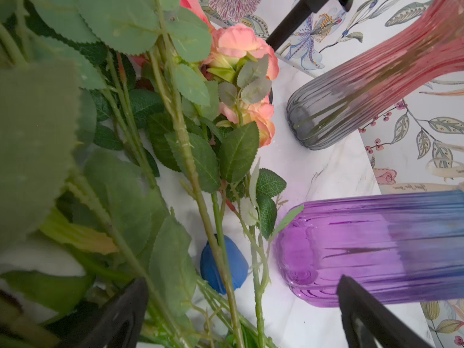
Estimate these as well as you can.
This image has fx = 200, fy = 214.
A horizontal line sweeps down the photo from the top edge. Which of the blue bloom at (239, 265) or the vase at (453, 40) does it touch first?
the vase
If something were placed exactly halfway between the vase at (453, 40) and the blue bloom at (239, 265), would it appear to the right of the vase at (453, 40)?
no
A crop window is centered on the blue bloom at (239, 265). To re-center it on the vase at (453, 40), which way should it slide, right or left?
right
